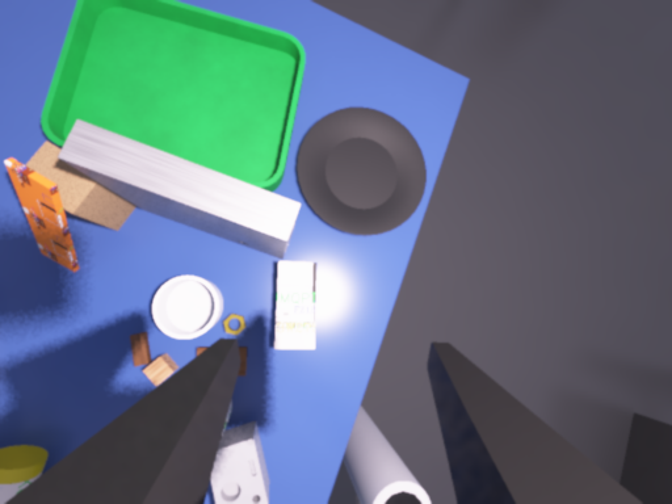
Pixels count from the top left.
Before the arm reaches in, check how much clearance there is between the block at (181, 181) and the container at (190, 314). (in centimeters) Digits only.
6.1
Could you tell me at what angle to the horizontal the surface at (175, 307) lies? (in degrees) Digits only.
1
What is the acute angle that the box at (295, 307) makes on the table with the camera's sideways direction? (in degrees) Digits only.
89
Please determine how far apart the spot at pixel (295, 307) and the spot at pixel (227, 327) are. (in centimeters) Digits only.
9.6
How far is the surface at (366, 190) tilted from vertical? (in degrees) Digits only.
90
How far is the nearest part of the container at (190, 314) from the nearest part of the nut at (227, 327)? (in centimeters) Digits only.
0.8
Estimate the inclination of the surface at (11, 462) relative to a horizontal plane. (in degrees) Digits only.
90
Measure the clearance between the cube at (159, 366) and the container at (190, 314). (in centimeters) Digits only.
3.1
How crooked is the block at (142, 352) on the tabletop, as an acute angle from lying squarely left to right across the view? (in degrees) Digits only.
78
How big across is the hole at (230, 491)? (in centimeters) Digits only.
2.3
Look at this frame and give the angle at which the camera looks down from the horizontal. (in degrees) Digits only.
78
